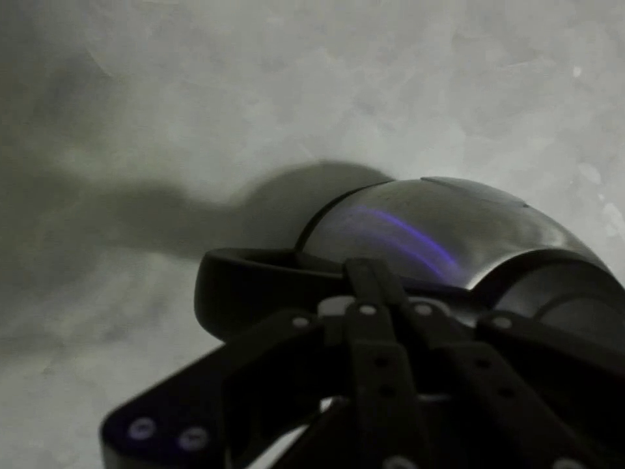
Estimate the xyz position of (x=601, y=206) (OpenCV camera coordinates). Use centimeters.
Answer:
(25.3, -2.4, 43.7)

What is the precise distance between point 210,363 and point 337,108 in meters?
0.328

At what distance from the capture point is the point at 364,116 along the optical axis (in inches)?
15.87

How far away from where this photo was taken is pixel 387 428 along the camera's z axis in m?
0.078

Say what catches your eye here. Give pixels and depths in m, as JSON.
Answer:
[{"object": "lid", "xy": [573, 309], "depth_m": 0.210}]

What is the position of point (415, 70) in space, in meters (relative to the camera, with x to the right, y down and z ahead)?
(0.086, -0.137, 0.407)

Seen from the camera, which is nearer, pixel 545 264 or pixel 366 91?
pixel 545 264

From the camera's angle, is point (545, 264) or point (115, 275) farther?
point (115, 275)

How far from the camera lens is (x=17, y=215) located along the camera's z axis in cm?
36.9

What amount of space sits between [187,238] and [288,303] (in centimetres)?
22.0

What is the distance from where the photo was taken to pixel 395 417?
3.22 inches

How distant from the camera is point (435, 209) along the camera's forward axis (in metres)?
0.260

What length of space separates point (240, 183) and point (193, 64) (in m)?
0.102

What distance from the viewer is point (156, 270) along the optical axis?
386 millimetres

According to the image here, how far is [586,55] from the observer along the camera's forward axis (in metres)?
0.427

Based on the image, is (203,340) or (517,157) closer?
(203,340)

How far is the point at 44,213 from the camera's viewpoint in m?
0.372

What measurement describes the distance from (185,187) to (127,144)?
5.7cm
